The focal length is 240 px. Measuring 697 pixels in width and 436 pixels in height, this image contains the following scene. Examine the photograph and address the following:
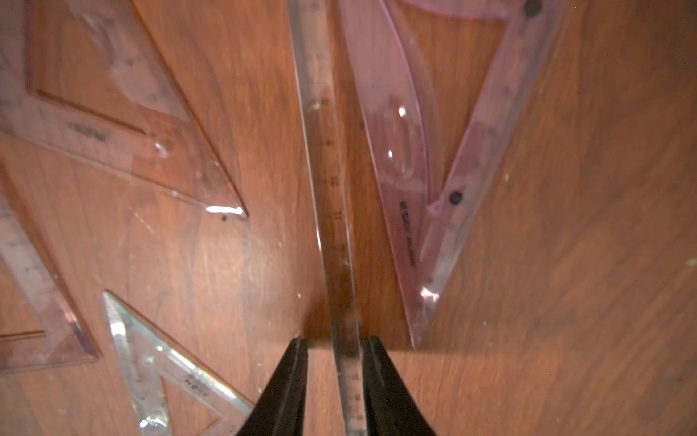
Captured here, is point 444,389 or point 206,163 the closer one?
point 206,163

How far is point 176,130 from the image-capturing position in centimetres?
7.5

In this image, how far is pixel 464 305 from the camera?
8.9 centimetres

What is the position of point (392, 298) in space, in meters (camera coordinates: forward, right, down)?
(0.089, 0.019, 0.028)

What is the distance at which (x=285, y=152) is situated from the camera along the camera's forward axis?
0.249 feet

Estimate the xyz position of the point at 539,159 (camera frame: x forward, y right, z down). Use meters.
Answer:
(0.074, 0.061, -0.016)

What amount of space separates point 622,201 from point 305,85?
10.3cm

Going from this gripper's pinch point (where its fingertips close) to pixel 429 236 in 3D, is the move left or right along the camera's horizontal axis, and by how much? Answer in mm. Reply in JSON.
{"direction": "right", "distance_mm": 30}

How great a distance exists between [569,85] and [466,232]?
0.047 meters

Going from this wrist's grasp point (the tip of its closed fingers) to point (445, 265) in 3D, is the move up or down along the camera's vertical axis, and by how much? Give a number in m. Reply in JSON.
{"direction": "up", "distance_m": 0.034}

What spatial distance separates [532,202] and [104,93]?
5.32 inches

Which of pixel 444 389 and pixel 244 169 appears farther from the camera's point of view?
pixel 444 389

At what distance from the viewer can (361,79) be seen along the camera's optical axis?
69 mm

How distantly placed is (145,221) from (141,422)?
3.84 inches

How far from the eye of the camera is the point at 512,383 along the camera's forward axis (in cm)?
9.9

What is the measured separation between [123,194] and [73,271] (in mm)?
40

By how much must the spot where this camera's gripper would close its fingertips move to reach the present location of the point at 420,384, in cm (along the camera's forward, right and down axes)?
(0.6, 3.3, 1.5)

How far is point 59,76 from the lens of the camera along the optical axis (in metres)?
0.072

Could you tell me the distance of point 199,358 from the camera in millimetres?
102

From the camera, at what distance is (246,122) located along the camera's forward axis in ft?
0.242

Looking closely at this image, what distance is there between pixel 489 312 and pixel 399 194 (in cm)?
5.5

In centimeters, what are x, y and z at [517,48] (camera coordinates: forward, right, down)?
(6.6, 4.8, -4.2)

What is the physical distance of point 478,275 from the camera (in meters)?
0.086

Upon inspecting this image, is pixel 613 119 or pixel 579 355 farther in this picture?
pixel 579 355

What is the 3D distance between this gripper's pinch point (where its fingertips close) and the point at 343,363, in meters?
0.007
